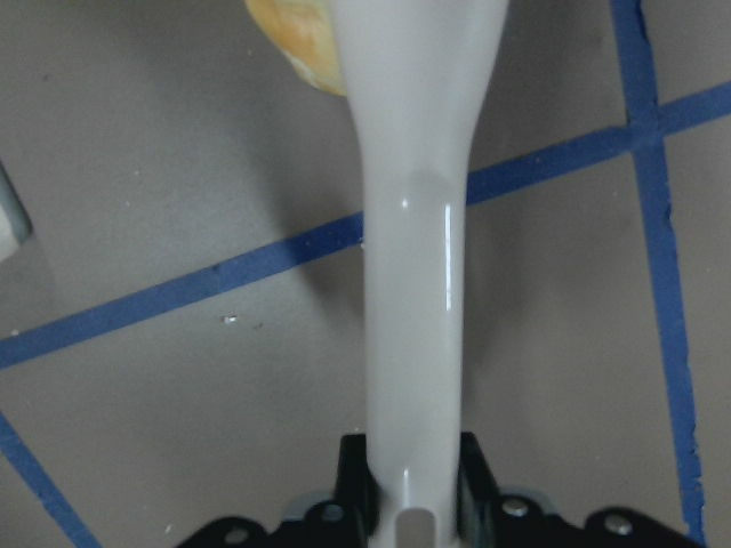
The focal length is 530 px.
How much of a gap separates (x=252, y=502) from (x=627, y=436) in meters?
0.15

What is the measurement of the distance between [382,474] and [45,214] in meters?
0.13

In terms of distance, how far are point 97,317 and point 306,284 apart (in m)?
0.07

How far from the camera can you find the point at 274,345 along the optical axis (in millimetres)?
182

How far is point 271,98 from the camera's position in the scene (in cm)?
15.2

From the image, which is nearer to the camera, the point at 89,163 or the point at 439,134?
the point at 439,134

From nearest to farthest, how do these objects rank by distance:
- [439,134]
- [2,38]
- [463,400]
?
[439,134] → [2,38] → [463,400]

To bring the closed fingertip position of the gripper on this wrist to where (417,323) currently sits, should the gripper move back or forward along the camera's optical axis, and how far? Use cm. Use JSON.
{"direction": "back", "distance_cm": 3.9}

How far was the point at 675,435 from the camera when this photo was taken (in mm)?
207

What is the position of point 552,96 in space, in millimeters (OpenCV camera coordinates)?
(55, -53, 156)

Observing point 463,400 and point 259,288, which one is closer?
point 259,288

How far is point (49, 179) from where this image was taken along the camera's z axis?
0.16m

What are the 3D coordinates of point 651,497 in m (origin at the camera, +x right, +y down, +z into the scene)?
(0.118, 0.092, 0.219)

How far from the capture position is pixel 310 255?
0.17 meters

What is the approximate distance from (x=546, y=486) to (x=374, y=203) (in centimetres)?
15.4

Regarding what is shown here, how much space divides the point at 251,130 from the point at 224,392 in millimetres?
92

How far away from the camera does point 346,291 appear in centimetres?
17.6

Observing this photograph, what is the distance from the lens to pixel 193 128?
154 mm

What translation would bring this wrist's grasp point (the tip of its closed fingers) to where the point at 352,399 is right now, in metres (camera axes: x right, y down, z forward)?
(-0.018, -0.013, 0.032)

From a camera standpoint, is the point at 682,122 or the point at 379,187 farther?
the point at 682,122

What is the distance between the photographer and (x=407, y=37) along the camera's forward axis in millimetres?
108

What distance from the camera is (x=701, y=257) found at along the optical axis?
17.8 cm

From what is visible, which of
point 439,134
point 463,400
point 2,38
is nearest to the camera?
point 439,134

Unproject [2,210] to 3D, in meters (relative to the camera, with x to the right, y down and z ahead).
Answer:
(-0.108, -0.019, 0.157)

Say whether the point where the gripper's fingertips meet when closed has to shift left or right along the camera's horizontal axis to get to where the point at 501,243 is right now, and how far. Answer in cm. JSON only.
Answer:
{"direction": "right", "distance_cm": 3.2}

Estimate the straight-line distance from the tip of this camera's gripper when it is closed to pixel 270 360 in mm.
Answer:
59

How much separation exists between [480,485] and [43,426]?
0.514 ft
